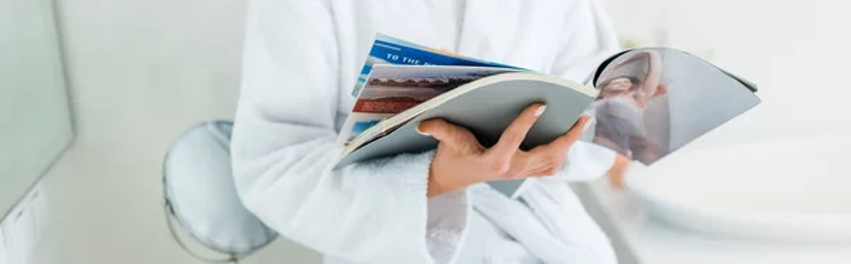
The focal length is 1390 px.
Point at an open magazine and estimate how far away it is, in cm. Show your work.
Position in the image: (499, 92)
Edges: (355, 104), (758, 101)
Span in the image = √((758 - 355)² + (104 - 101)²) = 403 px
Real span ≈ 37.0 cm
Depth = focal length × real span / span in the image = 1390 × 37.0 / 403 = 127.6 cm
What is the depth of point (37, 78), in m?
1.586
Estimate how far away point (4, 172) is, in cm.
147.7
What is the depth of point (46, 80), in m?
1.617
